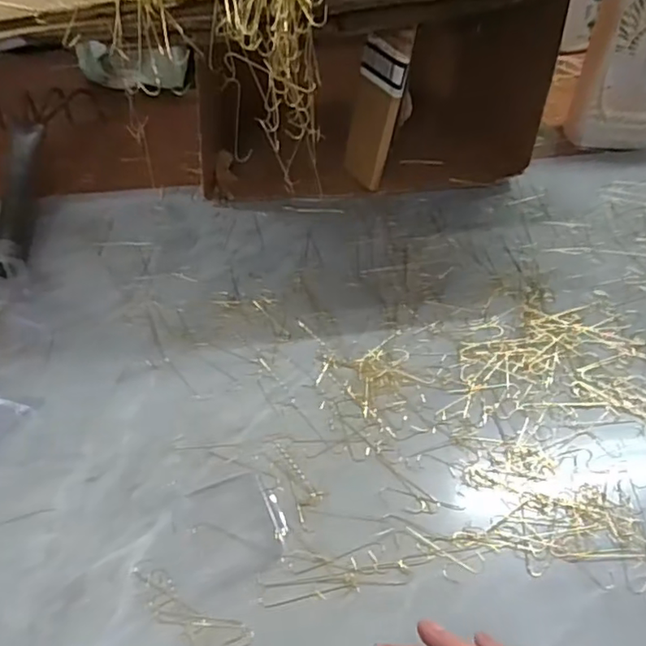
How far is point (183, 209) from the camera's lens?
66.0 centimetres

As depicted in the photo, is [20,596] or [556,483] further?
[556,483]

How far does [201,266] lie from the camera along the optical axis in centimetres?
59.8

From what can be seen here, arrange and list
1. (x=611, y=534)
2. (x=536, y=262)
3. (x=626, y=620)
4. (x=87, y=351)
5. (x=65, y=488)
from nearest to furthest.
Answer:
1. (x=626, y=620)
2. (x=611, y=534)
3. (x=65, y=488)
4. (x=87, y=351)
5. (x=536, y=262)

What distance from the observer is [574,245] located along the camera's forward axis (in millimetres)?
619

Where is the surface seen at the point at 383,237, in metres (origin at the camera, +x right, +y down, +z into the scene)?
(0.064, -0.086, 0.622)

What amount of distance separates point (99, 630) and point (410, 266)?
404 mm

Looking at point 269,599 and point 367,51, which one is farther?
point 367,51

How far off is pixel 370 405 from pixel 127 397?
19.5cm

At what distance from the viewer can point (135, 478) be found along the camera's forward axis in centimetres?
42.6

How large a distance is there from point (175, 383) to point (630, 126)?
65.8 centimetres

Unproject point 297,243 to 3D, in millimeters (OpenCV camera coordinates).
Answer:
(-24, -77, 610)

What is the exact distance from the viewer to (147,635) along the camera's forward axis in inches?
13.75

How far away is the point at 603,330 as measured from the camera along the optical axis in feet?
1.73

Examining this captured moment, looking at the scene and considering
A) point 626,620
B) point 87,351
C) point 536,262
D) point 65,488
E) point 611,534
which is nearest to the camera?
point 626,620

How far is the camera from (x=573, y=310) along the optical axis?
1.774ft

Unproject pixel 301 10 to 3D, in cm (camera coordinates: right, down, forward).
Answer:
(-1.2, -20.2, 41.3)

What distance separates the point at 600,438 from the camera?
0.44m

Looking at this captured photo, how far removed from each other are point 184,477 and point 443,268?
316mm

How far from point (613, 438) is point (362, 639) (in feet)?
0.83

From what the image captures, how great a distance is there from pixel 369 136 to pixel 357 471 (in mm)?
384

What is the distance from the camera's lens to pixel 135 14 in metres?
0.43

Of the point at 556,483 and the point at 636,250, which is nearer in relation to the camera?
the point at 556,483
